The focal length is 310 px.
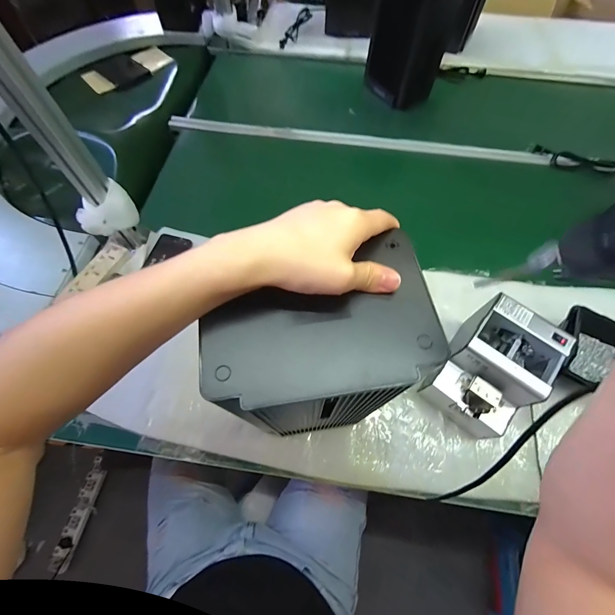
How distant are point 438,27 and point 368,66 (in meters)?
0.227

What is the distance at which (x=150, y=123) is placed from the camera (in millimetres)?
926

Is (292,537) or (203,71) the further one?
(203,71)

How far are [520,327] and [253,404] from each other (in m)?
0.449

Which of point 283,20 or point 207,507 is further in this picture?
point 283,20

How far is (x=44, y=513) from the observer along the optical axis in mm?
1228

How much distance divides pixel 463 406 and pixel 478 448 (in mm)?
95

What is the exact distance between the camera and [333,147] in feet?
2.939

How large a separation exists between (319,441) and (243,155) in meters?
0.788

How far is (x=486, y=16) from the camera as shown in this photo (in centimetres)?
126.9

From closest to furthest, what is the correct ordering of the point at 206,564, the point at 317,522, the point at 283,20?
the point at 206,564
the point at 317,522
the point at 283,20

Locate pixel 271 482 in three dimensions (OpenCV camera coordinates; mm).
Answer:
(-80, 389, 693)

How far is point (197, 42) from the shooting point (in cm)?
112.7

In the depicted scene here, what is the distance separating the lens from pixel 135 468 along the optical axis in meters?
1.263

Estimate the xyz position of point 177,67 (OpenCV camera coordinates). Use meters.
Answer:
(-0.458, -0.850, 1.109)

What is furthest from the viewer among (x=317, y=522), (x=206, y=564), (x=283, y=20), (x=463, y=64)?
(x=283, y=20)

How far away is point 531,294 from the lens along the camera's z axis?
2.183ft

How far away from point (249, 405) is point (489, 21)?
5.802 ft

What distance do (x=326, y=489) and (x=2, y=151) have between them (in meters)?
1.170

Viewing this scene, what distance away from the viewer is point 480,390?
482 mm

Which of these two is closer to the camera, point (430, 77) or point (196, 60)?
point (430, 77)

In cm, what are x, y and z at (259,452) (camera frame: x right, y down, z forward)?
(-8.2, 25.0, 53.8)

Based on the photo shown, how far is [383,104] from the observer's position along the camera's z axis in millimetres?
993
